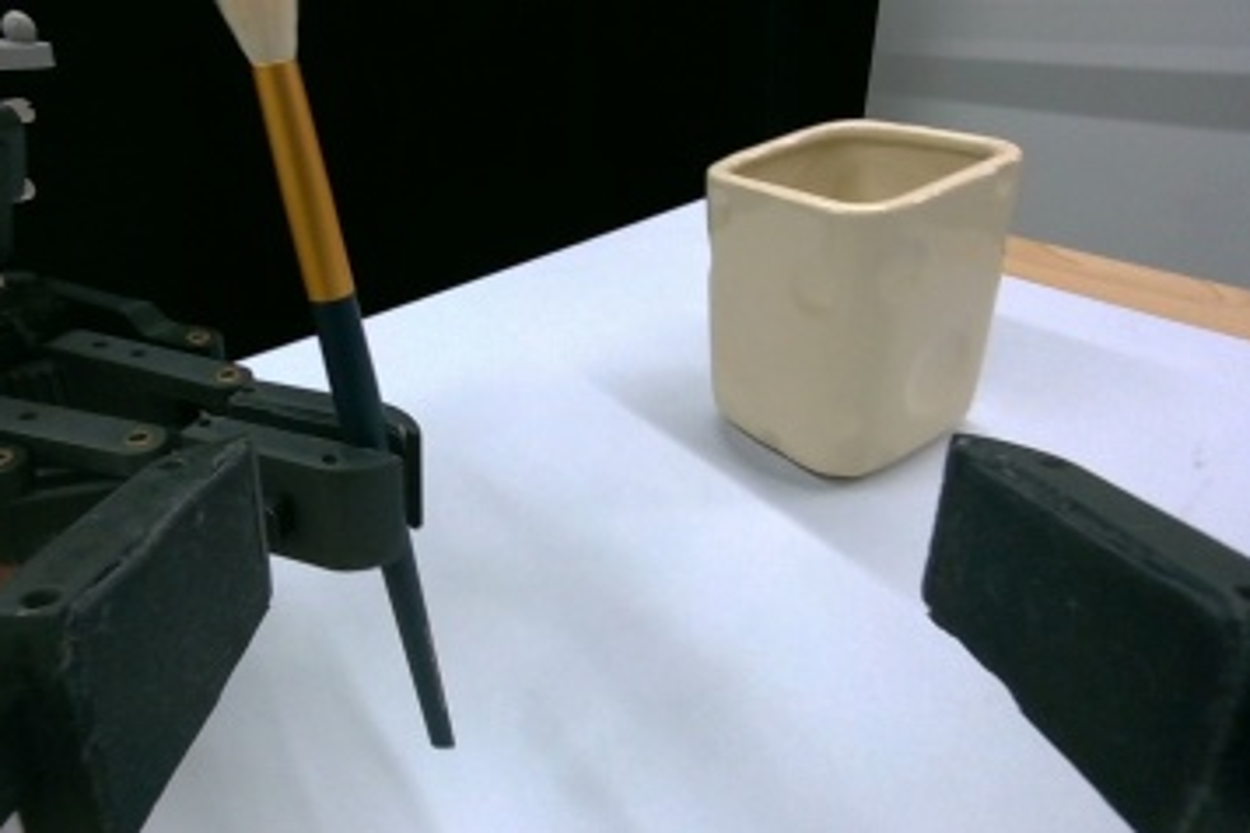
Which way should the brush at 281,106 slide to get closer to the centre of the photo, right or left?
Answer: Right.
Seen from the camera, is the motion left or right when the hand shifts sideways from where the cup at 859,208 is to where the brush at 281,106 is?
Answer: Left.
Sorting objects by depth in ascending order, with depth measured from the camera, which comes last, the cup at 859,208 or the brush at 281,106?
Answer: The cup.
